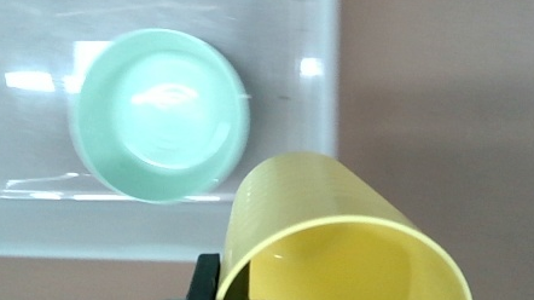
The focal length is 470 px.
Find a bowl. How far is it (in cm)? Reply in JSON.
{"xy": [161, 114], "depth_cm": 36.6}
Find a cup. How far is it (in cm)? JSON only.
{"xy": [346, 277], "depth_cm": 20.8}
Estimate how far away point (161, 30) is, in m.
0.333
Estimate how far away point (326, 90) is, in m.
0.276
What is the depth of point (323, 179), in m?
0.164
